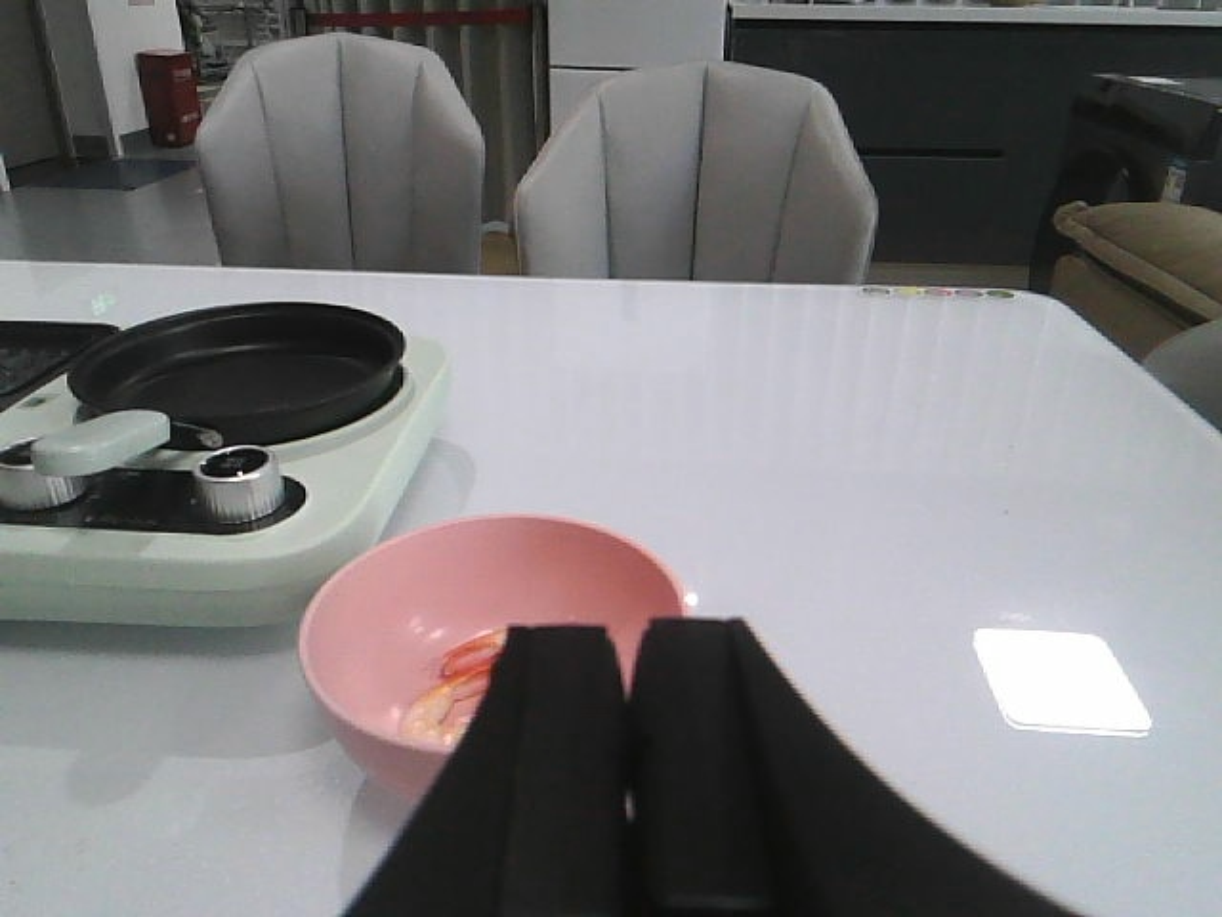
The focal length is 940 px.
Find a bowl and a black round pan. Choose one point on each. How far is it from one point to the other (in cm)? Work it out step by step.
Bowl: at (434, 587), depth ≈ 37.5 cm
Black round pan: at (264, 373), depth ≈ 53.1 cm
Gap across the image ≈ 15.6 cm
Depth gap = 53.1 - 37.5 = 15.6 cm
Straight-line distance = √(gap across the image² + depth gap²) = √(15.6² + 15.6²) = 22.1 cm
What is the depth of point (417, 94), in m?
1.695
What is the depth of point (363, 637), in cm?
34.7
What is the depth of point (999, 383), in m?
0.682
